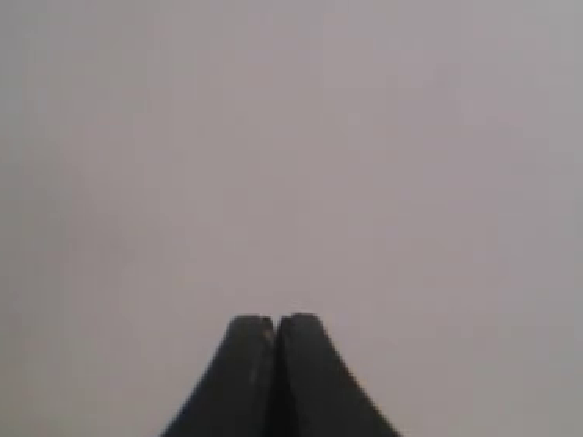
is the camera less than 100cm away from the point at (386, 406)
yes
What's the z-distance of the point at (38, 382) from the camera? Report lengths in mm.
681mm
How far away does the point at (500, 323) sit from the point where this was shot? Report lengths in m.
0.655m
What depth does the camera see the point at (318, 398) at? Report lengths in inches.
3.6in
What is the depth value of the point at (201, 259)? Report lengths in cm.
64.6cm
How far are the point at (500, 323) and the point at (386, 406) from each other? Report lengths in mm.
120mm
